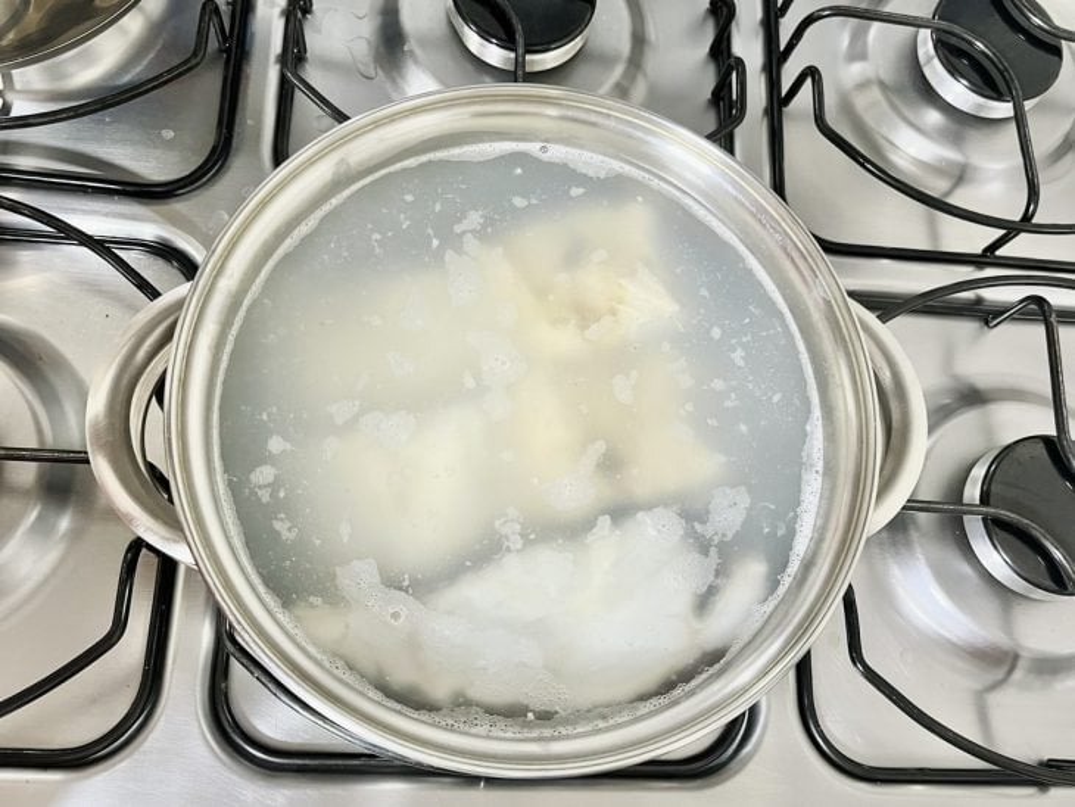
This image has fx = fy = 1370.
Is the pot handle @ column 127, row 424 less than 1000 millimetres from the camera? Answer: Yes.
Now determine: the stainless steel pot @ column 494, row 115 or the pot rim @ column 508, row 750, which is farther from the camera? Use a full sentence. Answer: Of the stainless steel pot @ column 494, row 115 and the pot rim @ column 508, row 750, the one sitting further away is the stainless steel pot.
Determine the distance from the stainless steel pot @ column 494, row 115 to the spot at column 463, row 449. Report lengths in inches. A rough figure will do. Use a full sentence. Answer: A straight line from the stainless steel pot @ column 494, row 115 to the spot at column 463, row 449 would be 6 inches long.
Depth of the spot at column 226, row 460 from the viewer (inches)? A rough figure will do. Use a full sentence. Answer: The spot at column 226, row 460 sits 23 inches from the camera.
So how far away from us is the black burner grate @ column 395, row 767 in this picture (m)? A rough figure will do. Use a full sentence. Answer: Along the camera's viewing axis, the black burner grate @ column 395, row 767 is 0.62 metres out.
